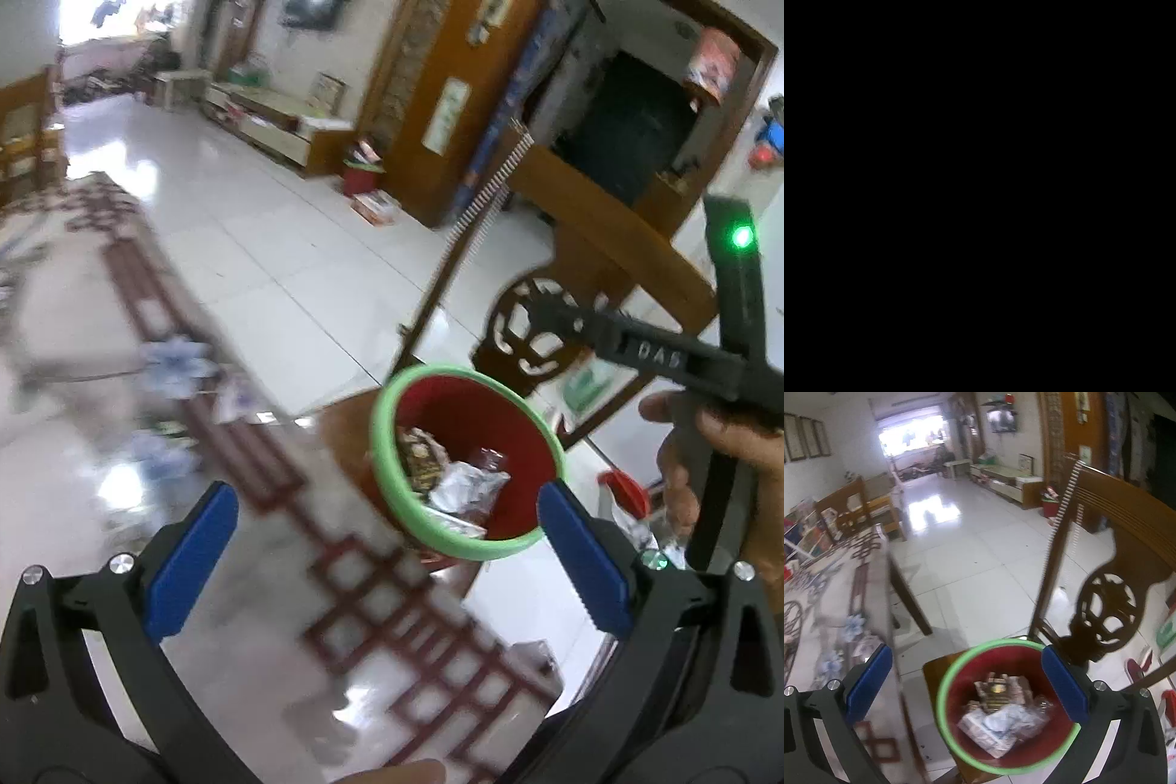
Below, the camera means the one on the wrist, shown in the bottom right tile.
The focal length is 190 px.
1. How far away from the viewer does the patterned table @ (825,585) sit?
It's about 40.0 centimeters away.
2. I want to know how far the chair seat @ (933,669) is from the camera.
Looks like 53.4 centimeters.
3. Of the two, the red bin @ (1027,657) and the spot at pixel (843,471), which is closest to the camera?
The red bin @ (1027,657) is nearer the lens.
